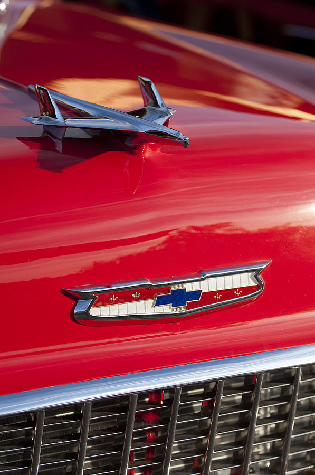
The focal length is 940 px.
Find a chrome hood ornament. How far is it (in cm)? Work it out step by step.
Pixel: (107, 115)
Edge pixels: (19, 117), (188, 139)
Apparent span = √((188 − 19)² + (139 − 117)²) = 170 px
True span ≈ 22.6 cm
Distance from the camera = focal length × true span / apparent span = 940 × 22.6 / 170 = 125.0 cm
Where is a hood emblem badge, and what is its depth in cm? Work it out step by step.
Pixel: (168, 295)
Edge pixels: (75, 309), (263, 282)
Apparent span = √((263 − 75)² + (309 − 282)²) = 190 px
True span ≈ 24.6 cm
Distance from the camera = focal length × true span / apparent span = 940 × 24.6 / 190 = 121.7 cm
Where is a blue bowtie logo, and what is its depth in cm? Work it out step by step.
Pixel: (178, 297)
Edge pixels: (155, 301), (200, 294)
Apparent span = √((200 − 155)² + (301 − 294)²) = 46 px
True span ≈ 6.0 cm
Distance from the camera = focal length × true span / apparent span = 940 × 6.0 / 46 = 122.6 cm
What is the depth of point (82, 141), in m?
1.259
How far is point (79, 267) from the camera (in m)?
1.178
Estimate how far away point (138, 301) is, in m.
1.205
